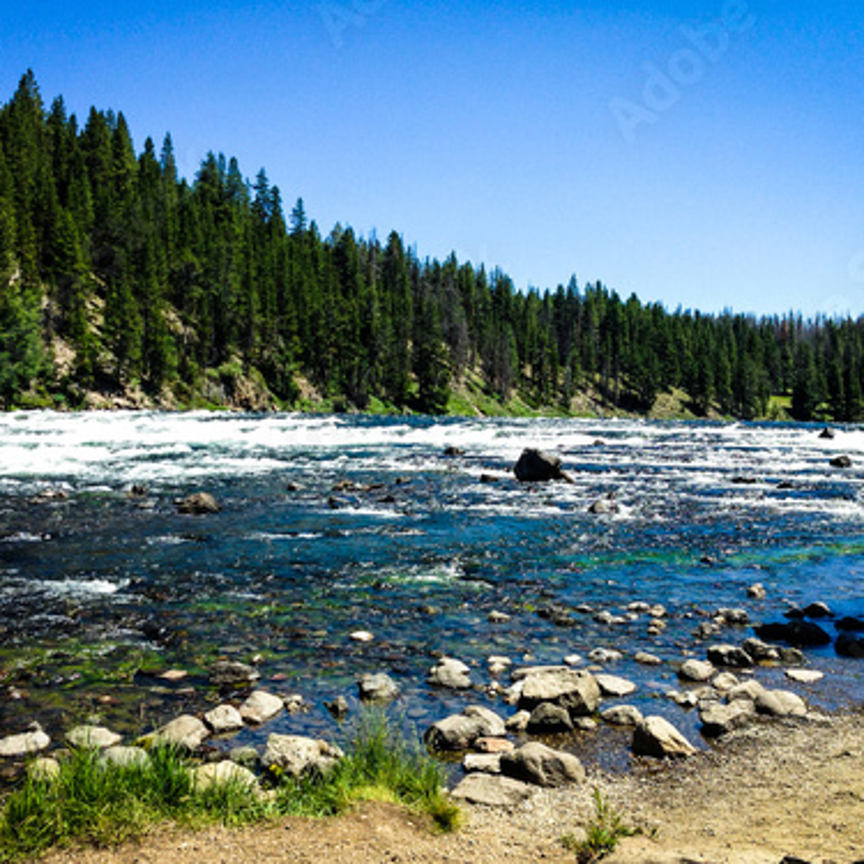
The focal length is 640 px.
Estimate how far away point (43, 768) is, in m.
4.686
